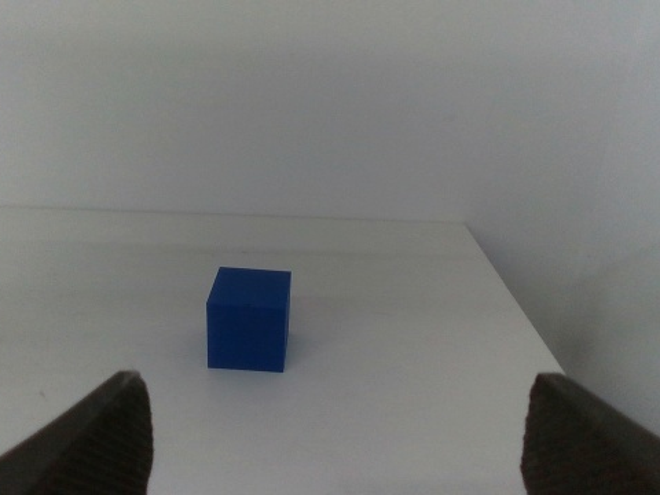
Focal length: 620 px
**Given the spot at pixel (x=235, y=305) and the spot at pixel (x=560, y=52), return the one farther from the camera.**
The spot at pixel (x=560, y=52).

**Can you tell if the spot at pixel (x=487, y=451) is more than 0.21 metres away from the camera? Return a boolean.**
True

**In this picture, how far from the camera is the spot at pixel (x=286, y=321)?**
0.406 metres.

